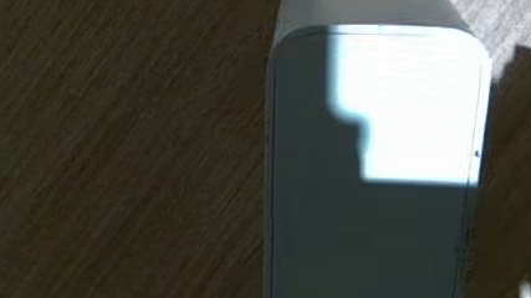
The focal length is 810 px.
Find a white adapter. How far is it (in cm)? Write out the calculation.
Pixel: (376, 58)
Endpoints: (267, 173), (478, 180)
Span in the image = √((478 − 267)² + (180 − 173)²) = 211 px
Actual span ≈ 2.7 cm
Depth = focal length × actual span / span in the image = 810 × 2.7 / 211 = 10.4 cm
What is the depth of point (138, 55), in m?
0.161
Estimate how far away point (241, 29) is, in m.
0.159
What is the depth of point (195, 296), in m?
0.161
